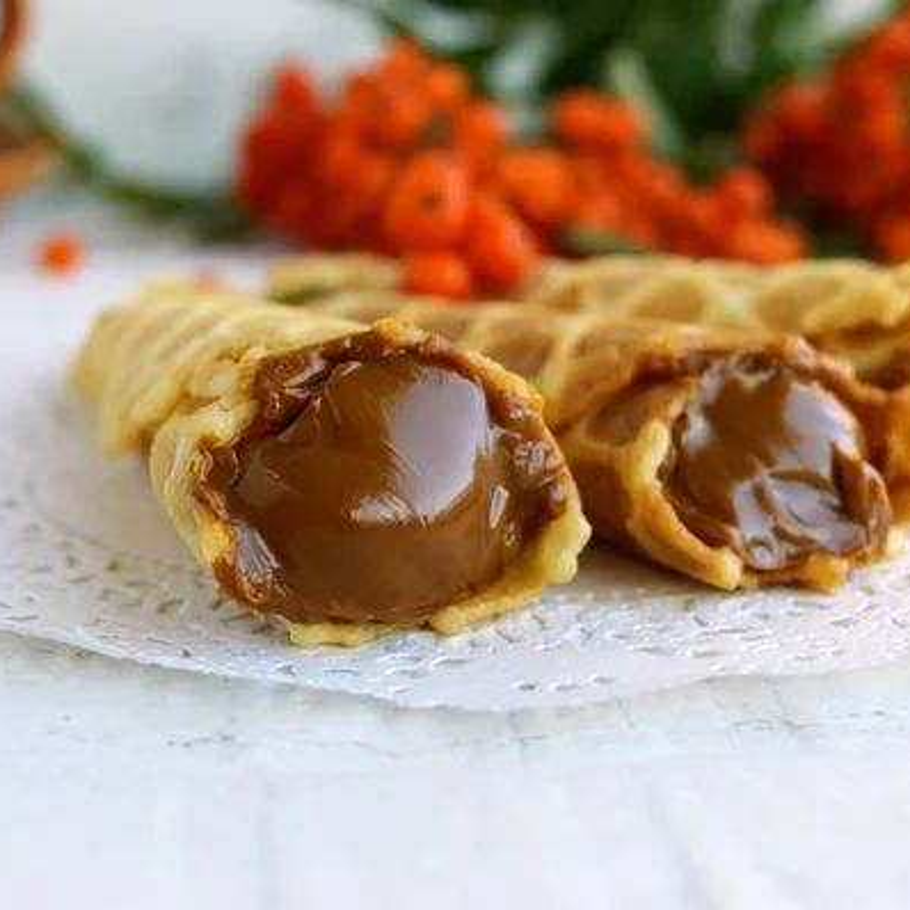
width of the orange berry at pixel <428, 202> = 0.4 inches
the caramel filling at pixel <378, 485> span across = 1.2 inches
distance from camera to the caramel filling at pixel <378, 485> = 8.0 inches
